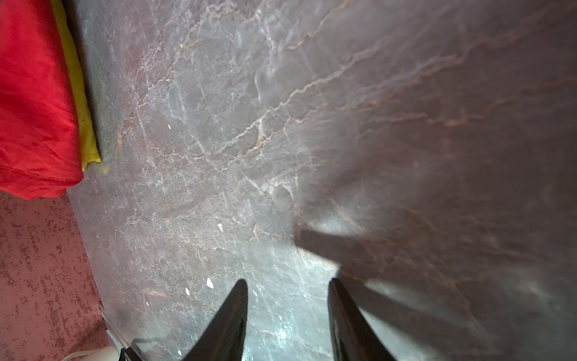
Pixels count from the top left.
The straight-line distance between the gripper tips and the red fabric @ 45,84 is 30 cm.
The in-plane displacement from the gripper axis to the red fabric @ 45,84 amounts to 24 cm left and 7 cm up.
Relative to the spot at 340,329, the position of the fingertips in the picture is higher.
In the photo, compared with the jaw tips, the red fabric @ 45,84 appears higher.
